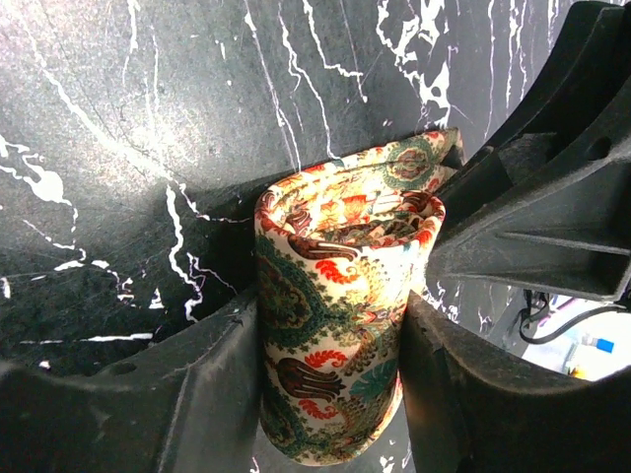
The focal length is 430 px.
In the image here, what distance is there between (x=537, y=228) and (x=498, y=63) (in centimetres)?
13.5

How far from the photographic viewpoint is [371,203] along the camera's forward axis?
0.549 feet

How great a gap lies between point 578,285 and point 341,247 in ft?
0.41

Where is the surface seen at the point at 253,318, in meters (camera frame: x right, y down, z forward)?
(-0.017, 0.023, 0.118)

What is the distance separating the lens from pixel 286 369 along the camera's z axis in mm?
122

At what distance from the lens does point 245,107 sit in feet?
0.42

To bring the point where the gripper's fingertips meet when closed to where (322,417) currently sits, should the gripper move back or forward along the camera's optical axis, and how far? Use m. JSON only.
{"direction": "back", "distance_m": 0.025}

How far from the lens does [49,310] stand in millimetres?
102

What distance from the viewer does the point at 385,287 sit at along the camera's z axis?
4.28 inches

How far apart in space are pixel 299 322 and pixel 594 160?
11.0 centimetres

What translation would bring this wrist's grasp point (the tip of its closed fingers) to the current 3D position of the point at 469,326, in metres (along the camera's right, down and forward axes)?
(0.115, 0.051, 0.175)

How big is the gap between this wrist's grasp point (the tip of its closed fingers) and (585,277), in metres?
0.11

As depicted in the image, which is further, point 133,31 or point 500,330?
point 500,330

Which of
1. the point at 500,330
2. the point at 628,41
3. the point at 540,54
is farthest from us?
the point at 500,330

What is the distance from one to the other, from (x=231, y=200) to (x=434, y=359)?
77 mm

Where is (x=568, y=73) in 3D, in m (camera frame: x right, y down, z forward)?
(0.102, -0.066, 0.166)

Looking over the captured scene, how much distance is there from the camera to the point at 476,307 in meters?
0.33

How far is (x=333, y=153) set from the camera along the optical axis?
0.16m

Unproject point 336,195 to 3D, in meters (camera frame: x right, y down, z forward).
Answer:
(0.008, -0.015, 0.157)

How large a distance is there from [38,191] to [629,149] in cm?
16.5

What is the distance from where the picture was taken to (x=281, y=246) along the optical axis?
108mm

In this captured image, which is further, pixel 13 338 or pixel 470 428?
pixel 13 338

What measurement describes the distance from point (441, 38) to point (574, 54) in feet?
0.19

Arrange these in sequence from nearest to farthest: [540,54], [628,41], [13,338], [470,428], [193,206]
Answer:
[470,428], [13,338], [193,206], [628,41], [540,54]

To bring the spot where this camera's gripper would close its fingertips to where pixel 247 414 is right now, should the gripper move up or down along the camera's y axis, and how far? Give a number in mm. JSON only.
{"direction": "down", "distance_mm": 27}

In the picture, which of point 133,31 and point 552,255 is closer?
point 133,31

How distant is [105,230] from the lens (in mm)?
107
